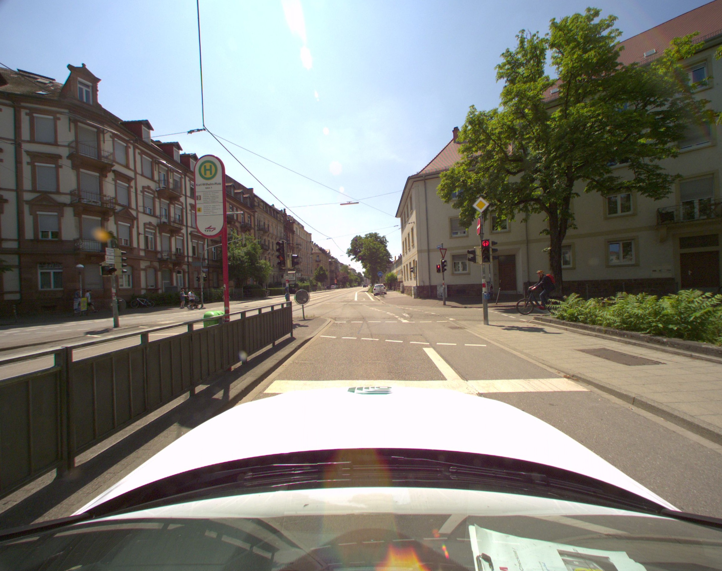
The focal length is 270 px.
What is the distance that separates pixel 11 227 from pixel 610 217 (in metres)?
41.1

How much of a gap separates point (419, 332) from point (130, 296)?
27.1 metres

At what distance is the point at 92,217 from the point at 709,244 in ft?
136

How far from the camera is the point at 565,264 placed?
18758mm

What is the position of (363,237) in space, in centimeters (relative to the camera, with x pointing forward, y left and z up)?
(6333, 60, 1059)

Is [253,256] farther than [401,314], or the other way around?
[253,256]

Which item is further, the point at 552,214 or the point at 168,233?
the point at 168,233

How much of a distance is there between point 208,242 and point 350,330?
116ft

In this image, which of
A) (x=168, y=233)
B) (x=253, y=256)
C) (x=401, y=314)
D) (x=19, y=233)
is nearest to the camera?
(x=401, y=314)

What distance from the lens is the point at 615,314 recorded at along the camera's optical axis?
22.4 feet

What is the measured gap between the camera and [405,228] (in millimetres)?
30554

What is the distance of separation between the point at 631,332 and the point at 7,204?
35088 mm

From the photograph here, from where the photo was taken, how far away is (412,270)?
26.9 metres

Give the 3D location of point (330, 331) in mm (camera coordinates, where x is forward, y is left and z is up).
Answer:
(9147, 1202, -1583)

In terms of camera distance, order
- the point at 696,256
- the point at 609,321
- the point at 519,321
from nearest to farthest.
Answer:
the point at 609,321 → the point at 519,321 → the point at 696,256

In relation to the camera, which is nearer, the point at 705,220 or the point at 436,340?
the point at 436,340

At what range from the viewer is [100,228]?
22.3 m

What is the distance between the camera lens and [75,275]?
20850 mm

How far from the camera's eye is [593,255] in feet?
57.9

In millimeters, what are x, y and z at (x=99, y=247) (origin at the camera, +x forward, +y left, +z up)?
(22288, 21962, 2963)

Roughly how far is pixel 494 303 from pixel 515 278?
5704mm

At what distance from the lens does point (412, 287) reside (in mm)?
27144

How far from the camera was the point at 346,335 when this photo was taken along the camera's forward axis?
8.35 meters
